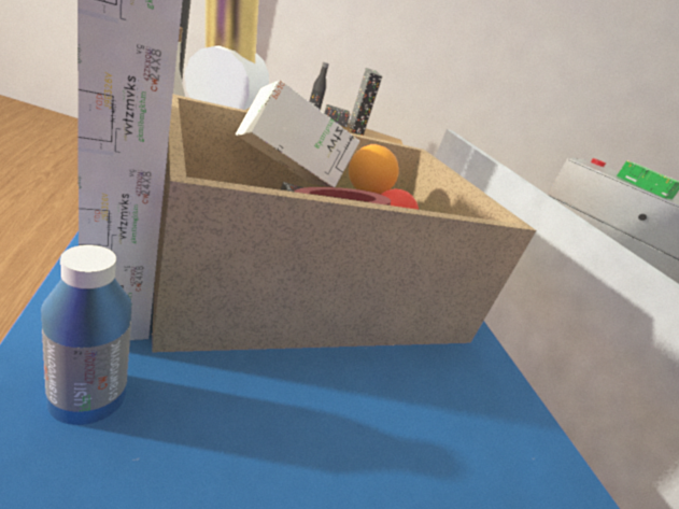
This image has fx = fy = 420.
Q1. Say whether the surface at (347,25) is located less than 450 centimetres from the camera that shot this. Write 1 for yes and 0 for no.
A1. 1

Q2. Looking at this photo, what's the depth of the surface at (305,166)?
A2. 49.3 centimetres from the camera.

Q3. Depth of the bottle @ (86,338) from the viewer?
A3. Around 26.6 centimetres.

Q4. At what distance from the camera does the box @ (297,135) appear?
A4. The camera is 48.1 centimetres from the box @ (297,135).

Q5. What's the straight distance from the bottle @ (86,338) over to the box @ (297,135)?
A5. The distance is about 30.9 centimetres.

